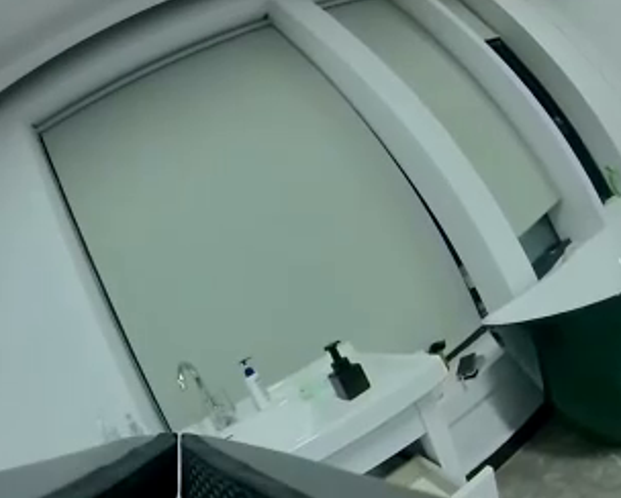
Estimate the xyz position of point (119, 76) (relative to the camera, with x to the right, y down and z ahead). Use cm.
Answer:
(-95.1, -99.8, 137.0)

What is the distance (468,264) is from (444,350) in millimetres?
402

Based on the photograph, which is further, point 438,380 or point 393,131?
point 393,131

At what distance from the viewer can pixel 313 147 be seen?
4.971 feet

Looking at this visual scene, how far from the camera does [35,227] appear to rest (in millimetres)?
914

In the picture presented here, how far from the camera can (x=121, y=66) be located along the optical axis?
1327 millimetres

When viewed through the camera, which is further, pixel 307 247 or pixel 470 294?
pixel 470 294

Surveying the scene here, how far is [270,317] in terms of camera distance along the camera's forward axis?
124.2 centimetres

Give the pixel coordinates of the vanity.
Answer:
[370, 399]

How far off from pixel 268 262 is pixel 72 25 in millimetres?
1526

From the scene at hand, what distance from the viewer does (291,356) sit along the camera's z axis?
4.014 feet

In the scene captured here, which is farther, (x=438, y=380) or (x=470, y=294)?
(x=470, y=294)

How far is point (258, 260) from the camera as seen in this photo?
1.29 m

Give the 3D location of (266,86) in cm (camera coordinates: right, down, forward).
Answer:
(-18.2, -85.5, 156.6)

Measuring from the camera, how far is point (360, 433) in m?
0.55

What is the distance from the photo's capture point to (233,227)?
1.30 m

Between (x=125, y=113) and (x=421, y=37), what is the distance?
6.239ft

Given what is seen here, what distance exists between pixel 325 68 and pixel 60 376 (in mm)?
1936
